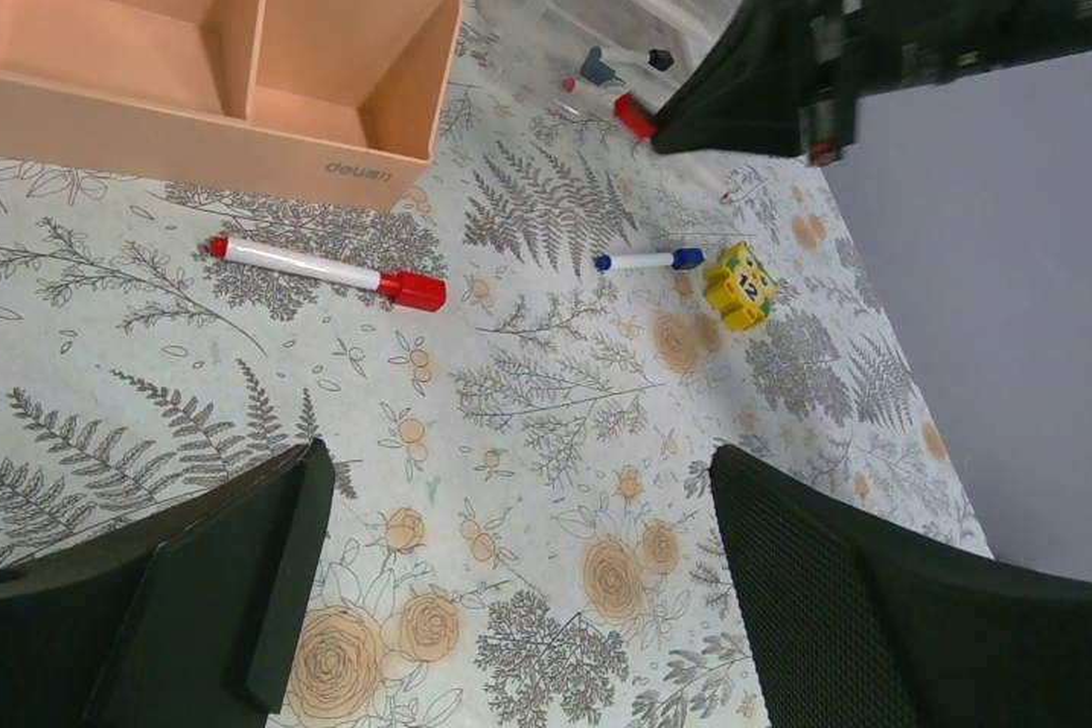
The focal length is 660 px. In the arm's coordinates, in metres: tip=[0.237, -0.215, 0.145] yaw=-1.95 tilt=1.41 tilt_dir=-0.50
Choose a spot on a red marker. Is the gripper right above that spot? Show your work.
Red marker: pixel (418, 293)
Going straight down, the gripper lands at: (306, 557)
Gap right in the image ≈ 0.028 m
Gap up in the image ≈ 0.123 m
Image right, in the arm's axes = (cos(yaw), sin(yaw)) = (cos(-1.95), sin(-1.95)) = (-0.370, -0.929)
Image up, in the arm's axes = (-sin(yaw), cos(yaw)) = (0.929, -0.370)
Move = gap right × image right + gap up × image up = 0.028 × (-0.370, -0.929) + 0.123 × (0.929, -0.370) = (0.104, -0.072) m
Target = tip + move = (0.237, -0.215) + (0.104, -0.072) = (0.341, -0.287) m
Length of the move = √(0.104² + (-0.072)²) = 0.126 m
Lined up (within 0.02 m)? 0.126 ≥ 0.02, so no
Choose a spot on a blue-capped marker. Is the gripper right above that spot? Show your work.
Blue-capped marker: pixel (683, 259)
Going straight down, the gripper lands at: (306, 557)
Gap right in the image ≈ 0.227 m
Gap up in the image ≈ 0.233 m
Image right, in the arm's axes = (cos(yaw), sin(yaw)) = (cos(-1.95), sin(-1.95)) = (-0.370, -0.929)
Image up, in the arm's axes = (-sin(yaw), cos(yaw)) = (0.929, -0.370)
Move = gap right × image right + gap up × image up = 0.227 × (-0.370, -0.929) + 0.233 × (0.929, -0.370) = (0.132, -0.297) m
Target = tip + move = (0.237, -0.215) + (0.132, -0.297) = (0.369, -0.512) m
Length of the move = √(0.132² + (-0.297)²) = 0.325 m
Lined up (within 0.02 m)? 0.325 ≥ 0.02, so no
